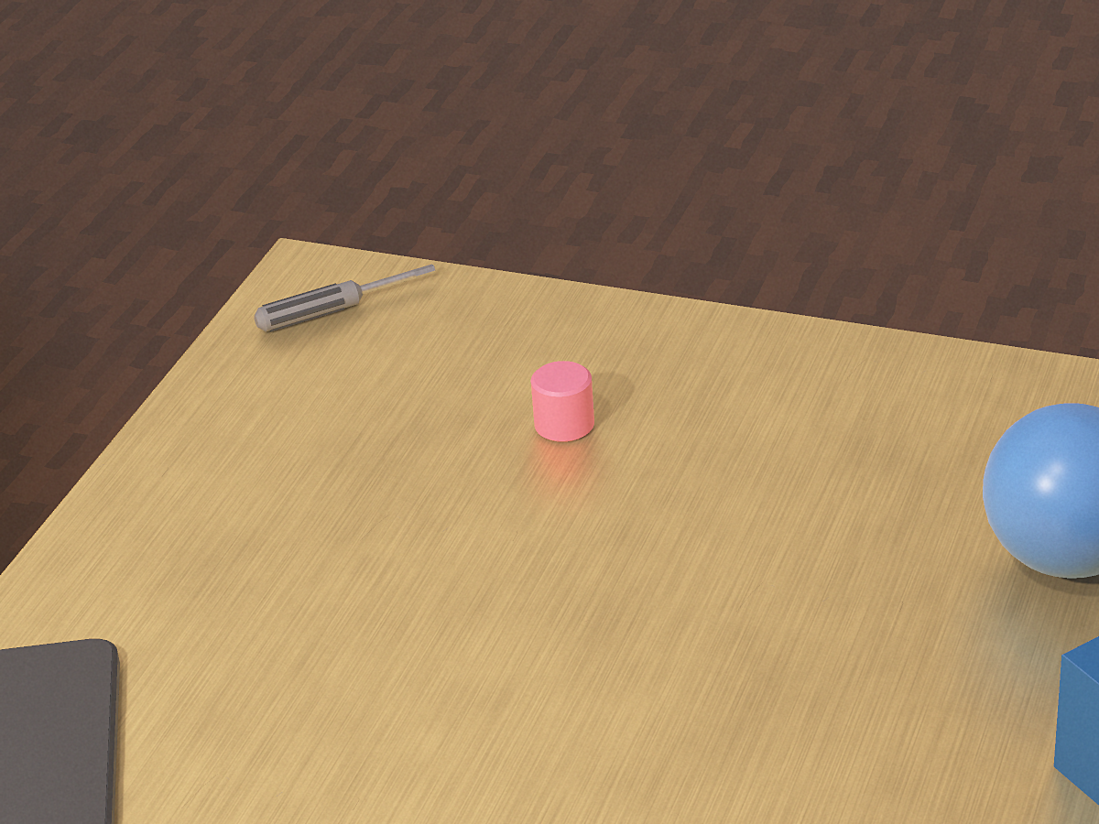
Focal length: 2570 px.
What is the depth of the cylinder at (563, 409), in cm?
110.6
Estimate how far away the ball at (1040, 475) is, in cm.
96.2
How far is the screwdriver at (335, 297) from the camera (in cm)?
120.9
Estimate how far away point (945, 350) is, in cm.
111.8
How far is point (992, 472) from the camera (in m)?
0.97
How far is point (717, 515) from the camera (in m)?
1.03
